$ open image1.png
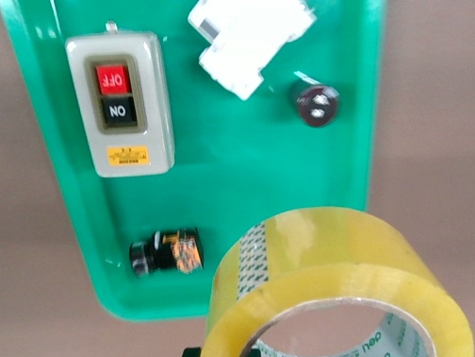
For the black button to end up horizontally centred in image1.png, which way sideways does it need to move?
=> right
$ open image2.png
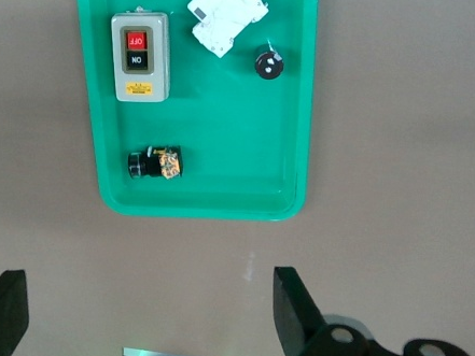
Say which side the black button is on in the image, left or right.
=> left
